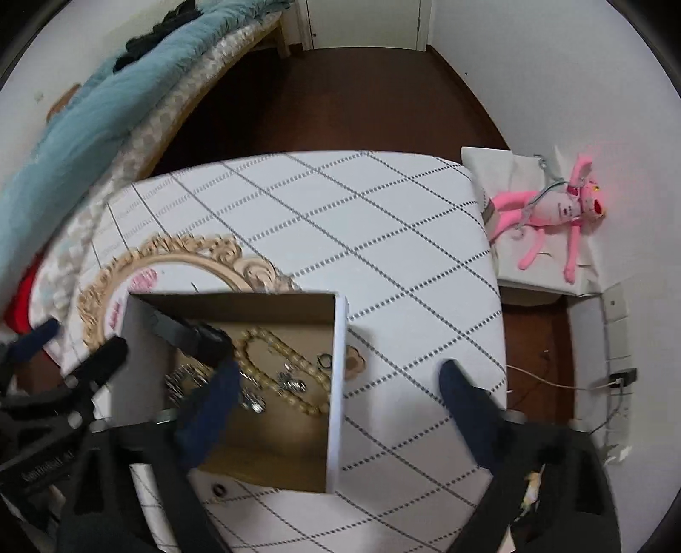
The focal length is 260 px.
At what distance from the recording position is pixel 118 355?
0.102 meters

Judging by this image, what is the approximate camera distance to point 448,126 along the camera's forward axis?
3.061ft

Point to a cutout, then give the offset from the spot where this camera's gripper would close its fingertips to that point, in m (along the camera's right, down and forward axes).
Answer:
(356, 362), offset (0.013, 0.023, 0.078)

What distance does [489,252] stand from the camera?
0.773 ft

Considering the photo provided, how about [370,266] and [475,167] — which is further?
[475,167]

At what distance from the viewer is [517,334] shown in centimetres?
61.1

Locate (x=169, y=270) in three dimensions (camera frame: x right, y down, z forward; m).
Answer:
(-0.189, -0.021, 0.249)

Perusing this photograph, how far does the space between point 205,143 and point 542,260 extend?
4.456 feet

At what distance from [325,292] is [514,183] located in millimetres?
701

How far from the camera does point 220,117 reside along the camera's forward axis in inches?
41.44

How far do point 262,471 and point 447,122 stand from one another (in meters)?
1.311

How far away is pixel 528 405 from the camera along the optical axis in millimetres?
540

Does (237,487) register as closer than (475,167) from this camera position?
Yes

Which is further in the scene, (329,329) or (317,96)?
(317,96)

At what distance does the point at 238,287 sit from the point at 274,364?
0.267 feet

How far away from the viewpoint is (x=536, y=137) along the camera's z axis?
0.580 meters

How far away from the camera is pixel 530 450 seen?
0.048m

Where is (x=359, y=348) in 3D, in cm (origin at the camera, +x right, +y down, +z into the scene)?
(1.7, 4.9, 21.1)
